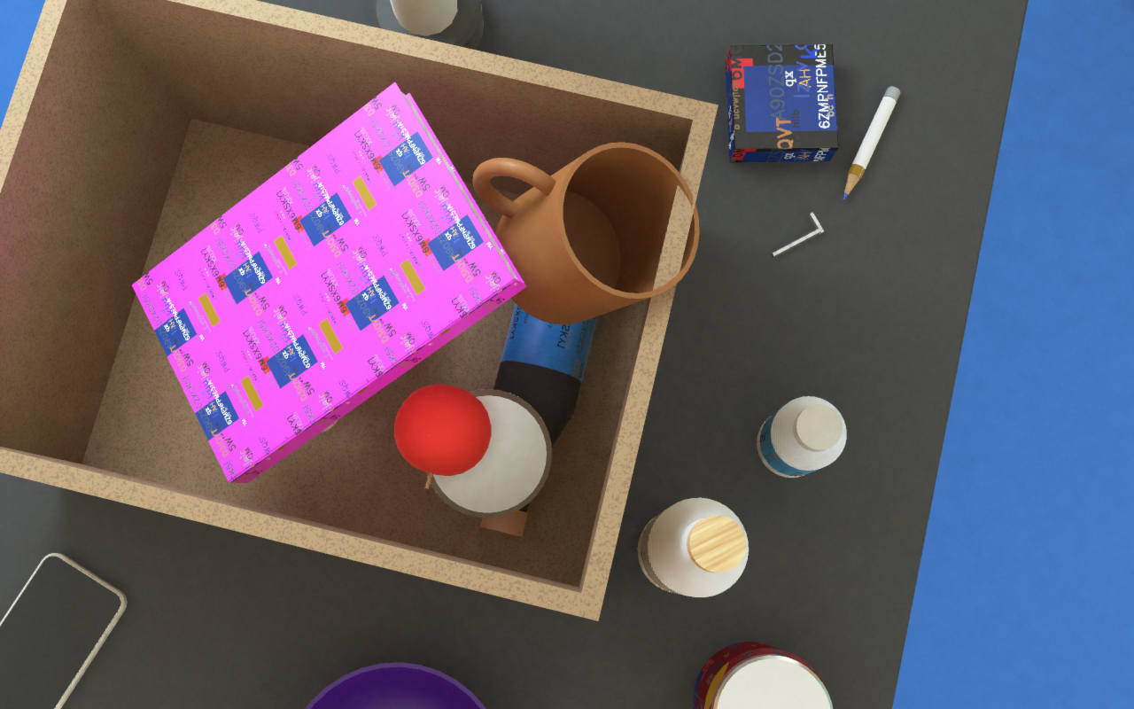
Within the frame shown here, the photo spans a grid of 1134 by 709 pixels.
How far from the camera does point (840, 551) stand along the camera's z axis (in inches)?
33.28

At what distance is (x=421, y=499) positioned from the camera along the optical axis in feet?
2.79

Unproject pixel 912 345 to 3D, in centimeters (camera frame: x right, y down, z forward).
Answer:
(25.9, -0.7, 87.3)

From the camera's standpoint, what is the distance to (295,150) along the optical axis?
900 millimetres

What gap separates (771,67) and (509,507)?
0.39 m

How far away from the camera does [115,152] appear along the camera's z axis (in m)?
0.80

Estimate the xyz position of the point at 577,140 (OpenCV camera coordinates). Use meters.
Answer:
(0.007, -0.138, 0.751)

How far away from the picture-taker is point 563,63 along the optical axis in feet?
3.00

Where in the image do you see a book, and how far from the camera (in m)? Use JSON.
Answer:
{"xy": [325, 285], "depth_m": 0.680}

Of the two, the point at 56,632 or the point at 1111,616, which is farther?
the point at 1111,616

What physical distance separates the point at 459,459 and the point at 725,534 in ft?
0.59

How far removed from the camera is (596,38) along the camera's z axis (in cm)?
91.9

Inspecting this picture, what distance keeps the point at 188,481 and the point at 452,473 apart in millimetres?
244

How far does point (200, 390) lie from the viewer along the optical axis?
27.49 inches

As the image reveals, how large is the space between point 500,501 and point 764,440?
0.20m

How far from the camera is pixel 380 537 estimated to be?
2.775 feet

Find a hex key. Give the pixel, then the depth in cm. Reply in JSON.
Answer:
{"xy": [803, 238], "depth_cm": 88.4}

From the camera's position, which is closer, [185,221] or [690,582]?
[690,582]

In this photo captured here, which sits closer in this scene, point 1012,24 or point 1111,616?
point 1012,24
